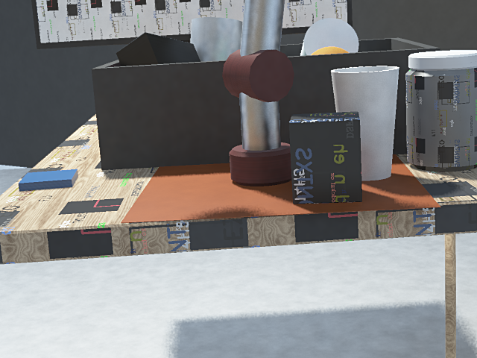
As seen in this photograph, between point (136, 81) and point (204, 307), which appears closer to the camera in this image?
point (136, 81)

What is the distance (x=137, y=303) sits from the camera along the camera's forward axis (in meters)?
2.79

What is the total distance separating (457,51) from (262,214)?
0.30 meters

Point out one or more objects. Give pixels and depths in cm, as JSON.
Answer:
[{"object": "cup", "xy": [372, 111], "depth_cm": 76.9}, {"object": "jar", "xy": [442, 110], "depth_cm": 79.3}]

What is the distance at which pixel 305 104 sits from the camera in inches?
35.77

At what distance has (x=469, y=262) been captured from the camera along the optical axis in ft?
9.83

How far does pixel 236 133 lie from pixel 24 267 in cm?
255.8

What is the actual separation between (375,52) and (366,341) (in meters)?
1.61

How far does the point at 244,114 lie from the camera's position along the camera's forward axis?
0.80 meters

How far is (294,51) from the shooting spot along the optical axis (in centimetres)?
118.0

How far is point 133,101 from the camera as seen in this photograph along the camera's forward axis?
36.08 inches

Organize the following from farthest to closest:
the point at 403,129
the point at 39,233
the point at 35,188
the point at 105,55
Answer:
1. the point at 105,55
2. the point at 403,129
3. the point at 35,188
4. the point at 39,233

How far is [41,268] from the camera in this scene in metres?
3.25

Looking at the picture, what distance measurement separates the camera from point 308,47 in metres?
1.04

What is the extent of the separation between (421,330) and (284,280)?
0.65 m

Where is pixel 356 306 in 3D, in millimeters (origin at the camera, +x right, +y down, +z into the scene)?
(396, 428, 2629)

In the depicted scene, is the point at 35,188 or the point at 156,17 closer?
the point at 35,188

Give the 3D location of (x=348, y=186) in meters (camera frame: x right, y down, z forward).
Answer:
(0.099, 0.007, 0.706)
